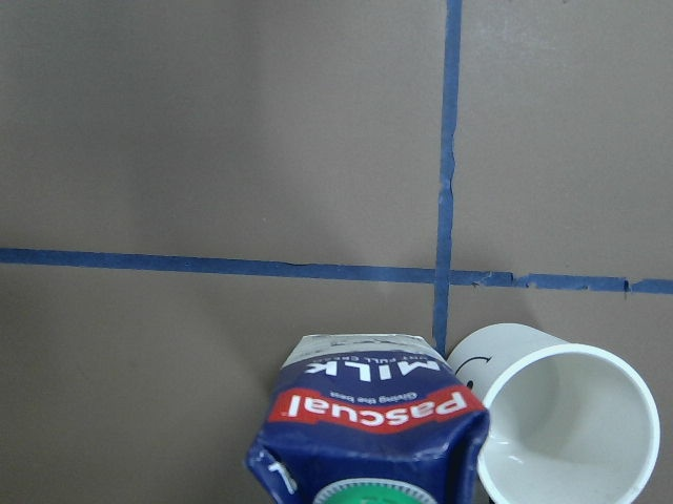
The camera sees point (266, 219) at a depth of 0.315 m.
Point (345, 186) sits 0.317 m from the camera.
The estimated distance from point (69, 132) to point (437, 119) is 0.234 m.
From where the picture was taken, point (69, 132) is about 0.307 m away.
